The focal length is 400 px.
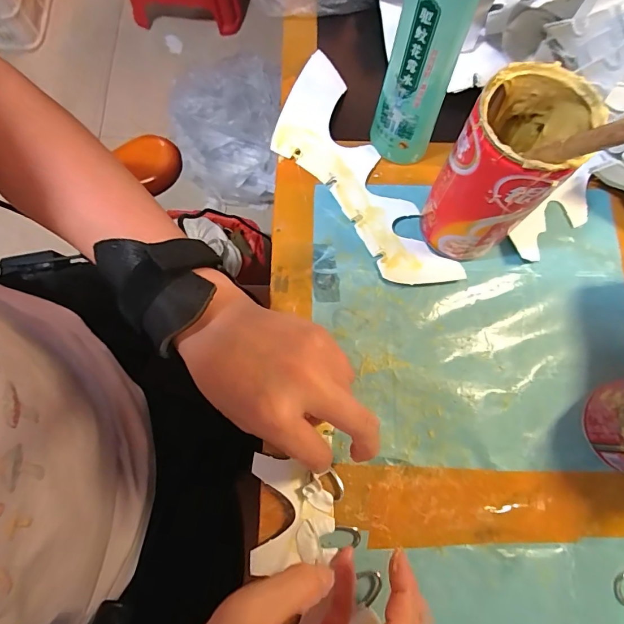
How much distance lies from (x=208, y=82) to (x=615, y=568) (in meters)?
1.176

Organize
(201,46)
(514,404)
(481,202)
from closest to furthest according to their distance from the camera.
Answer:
(481,202) → (514,404) → (201,46)

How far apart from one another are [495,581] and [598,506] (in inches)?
3.48

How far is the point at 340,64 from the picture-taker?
15.00 inches

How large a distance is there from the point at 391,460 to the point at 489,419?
76 mm

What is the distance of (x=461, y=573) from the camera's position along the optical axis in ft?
0.826

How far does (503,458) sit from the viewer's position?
0.888 feet

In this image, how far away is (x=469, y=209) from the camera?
25.0 centimetres

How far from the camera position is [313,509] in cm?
25.9

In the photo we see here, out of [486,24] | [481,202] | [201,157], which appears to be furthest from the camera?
[201,157]

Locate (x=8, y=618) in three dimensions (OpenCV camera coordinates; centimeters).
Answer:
(-16.9, 17.0, 21.8)

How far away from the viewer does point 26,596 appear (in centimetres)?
23.1

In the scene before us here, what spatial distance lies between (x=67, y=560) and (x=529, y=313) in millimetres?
371

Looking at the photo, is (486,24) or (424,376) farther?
(486,24)

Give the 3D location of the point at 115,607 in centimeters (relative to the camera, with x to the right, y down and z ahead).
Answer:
(-11.8, 17.8, 23.4)

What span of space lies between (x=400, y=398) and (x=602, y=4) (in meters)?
0.287

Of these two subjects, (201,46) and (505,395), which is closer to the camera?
(505,395)

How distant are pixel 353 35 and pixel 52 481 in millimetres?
434

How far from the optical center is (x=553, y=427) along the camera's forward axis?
0.910ft

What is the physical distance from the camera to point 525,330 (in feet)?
0.964

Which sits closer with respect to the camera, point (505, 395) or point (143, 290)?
point (143, 290)

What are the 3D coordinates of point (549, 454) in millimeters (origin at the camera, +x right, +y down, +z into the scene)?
(168, 101, 273)

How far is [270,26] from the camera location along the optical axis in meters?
1.292
